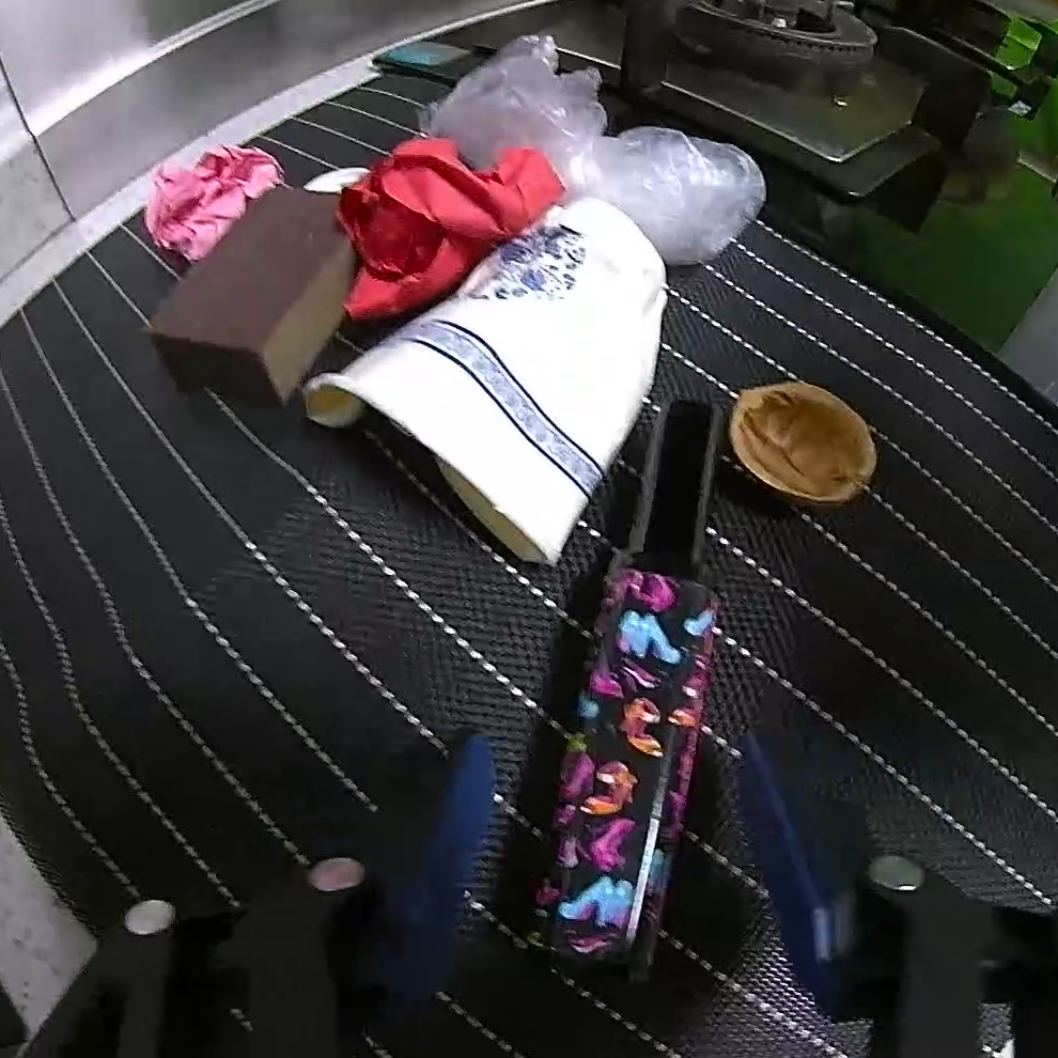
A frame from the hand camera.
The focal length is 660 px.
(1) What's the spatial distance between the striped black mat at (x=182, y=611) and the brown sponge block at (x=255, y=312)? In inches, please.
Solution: 3.2 in
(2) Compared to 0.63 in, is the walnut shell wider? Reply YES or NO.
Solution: YES
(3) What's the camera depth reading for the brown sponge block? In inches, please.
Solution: 5.8 in
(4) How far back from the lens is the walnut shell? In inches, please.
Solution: 6.2 in
